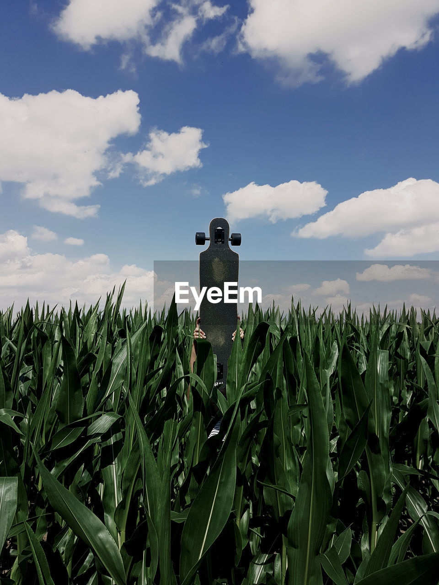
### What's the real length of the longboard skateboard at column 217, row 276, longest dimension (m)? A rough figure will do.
about 0.9 meters

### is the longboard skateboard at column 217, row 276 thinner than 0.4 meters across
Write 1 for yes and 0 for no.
1

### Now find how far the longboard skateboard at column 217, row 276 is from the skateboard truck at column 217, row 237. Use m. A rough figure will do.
about 0.2 meters

